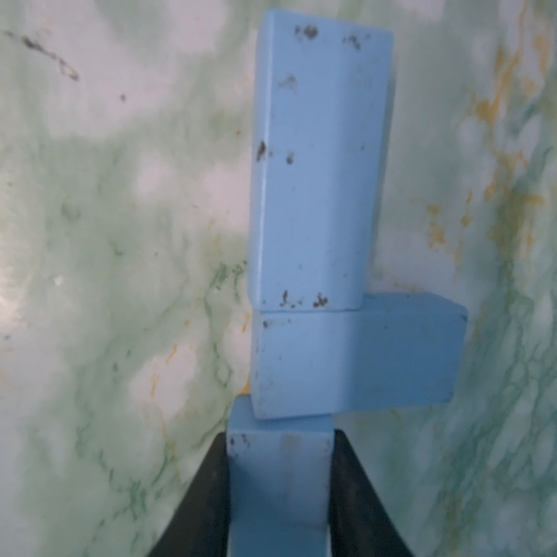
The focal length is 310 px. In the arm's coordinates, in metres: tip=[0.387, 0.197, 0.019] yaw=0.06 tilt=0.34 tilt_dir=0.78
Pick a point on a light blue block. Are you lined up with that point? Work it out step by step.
Light blue block: at (279, 482)
Where the gripper would land: (269, 450)
Gap right in the image ≈ 0.000 m
Gap up in the image ≈ 0.000 m
Image right, in the arm's axes = (cos(yaw), sin(yaw)) = (cos(0.06), sin(0.06)) = (0.998, 0.060)
Image up, in the arm's axes = (-sin(yaw), cos(yaw)) = (-0.060, 0.998)
Move = gap right * image right + gap up * image up = 0.000 * (0.998, 0.060) + 0.000 * (-0.060, 0.998) = (0.000, 0.000) m
Target = tip + move = (0.387, 0.197) + (0.000, 0.000) = (0.387, 0.197) m
Length of the move = sqrt(0.000^2 + 0.000^2) = 0.000 m
Lined up (within 0.02 m)? 0.000 < 0.02, so yes
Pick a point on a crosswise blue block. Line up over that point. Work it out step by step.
Crosswise blue block: at (359, 356)
Where the gripper would land: (269, 450)
Gap right in the image ≈ 0.024 m
Gap up in the image ≈ 0.031 m
Image right, in the arm's axes = (cos(yaw), sin(yaw)) = (cos(0.06), sin(0.06)) = (0.998, 0.060)
Image up, in the arm's axes = (-sin(yaw), cos(yaw)) = (-0.060, 0.998)
Move = gap right * image right + gap up * image up = 0.024 * (0.998, 0.060) + 0.031 * (-0.060, 0.998) = (0.022, 0.032) m
Target = tip + move = (0.387, 0.197) + (0.022, 0.032) = (0.409, 0.229) m
Length of the move = sqrt(0.022^2 + 0.032^2) = 0.039 m
Already lined up (within 0.02 m)? 0.039 >= 0.02, so no
